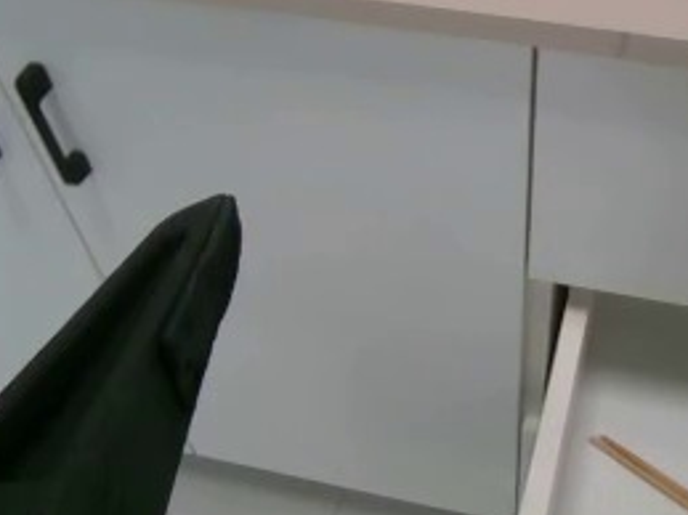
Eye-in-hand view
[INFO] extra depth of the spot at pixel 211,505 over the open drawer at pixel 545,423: 54 cm
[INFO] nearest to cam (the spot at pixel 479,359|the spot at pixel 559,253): the spot at pixel 559,253
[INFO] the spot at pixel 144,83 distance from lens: 63 cm
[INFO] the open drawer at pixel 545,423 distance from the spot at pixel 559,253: 12 cm
